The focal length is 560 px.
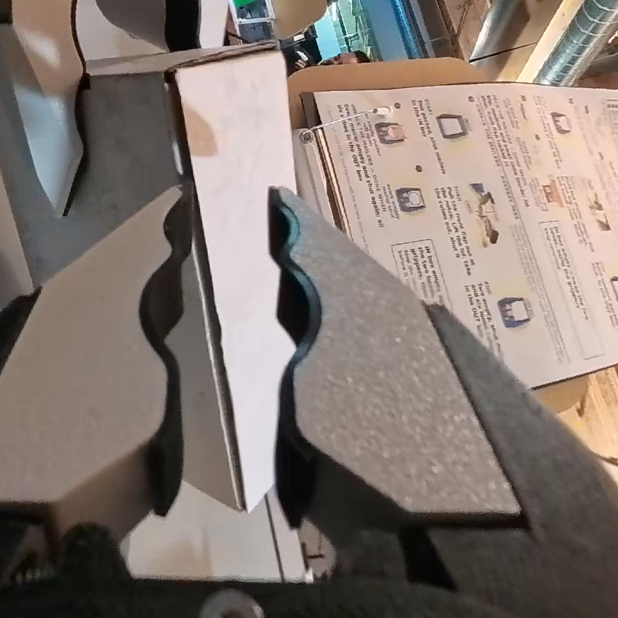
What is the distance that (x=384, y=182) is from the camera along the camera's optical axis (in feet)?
1.60

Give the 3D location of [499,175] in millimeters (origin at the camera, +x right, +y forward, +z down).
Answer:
(174, 541, -130)

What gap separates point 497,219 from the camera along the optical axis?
0.53 m

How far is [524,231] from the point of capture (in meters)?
0.54

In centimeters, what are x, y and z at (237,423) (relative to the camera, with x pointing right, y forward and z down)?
(-2.5, 18.6, 3.5)

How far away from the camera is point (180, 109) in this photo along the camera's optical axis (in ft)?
0.46

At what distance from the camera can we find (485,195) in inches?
20.86

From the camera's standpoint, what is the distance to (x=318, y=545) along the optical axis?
1496 millimetres

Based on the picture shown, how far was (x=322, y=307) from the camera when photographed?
0.10 meters

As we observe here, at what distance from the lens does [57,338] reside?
0.08 m

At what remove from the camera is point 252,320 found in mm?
181
